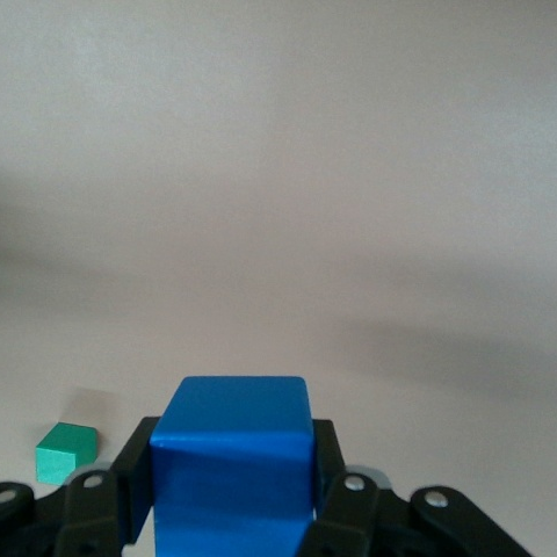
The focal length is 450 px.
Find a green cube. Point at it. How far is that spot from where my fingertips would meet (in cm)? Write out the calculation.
Where the fingertips would meet: at (240, 443), depth ≈ 16.4 cm
Green cube: at (66, 447), depth ≈ 50.8 cm
Forward = object depth − fingertip depth = 50.8 − 16.4 = 34.4 cm
Right of the fingertips ≈ -22.1 cm
Down from the fingertips ≈ 13.1 cm
Distance = √(forward² + right² + down²) = √(34.4² + (-22.1)² + 13.1²) = 42.9 cm
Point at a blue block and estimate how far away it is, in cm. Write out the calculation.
Location: (232, 440)
Edges: (152, 467), (311, 467)
Span in the image = 311 − 152 = 159 px
True span ≈ 4.6 cm
Depth = focal length × true span / span in the image = 450 × 4.6 / 159 = 13.0 cm
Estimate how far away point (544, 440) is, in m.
0.500
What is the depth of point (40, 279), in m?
0.494
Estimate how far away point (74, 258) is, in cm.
48.4
